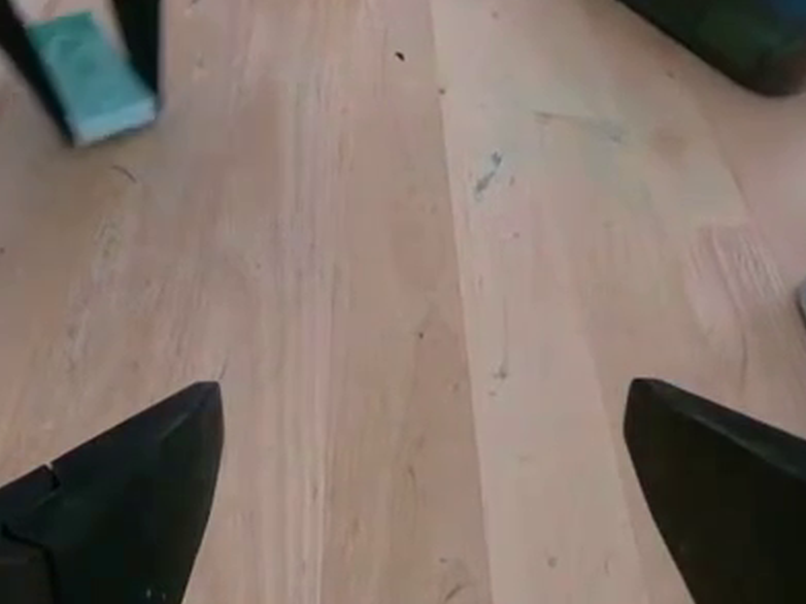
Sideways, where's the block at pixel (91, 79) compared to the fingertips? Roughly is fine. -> left by 11 cm
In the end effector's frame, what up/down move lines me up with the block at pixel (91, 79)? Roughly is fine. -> up by 4 cm
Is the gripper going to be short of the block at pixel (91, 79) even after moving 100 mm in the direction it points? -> yep
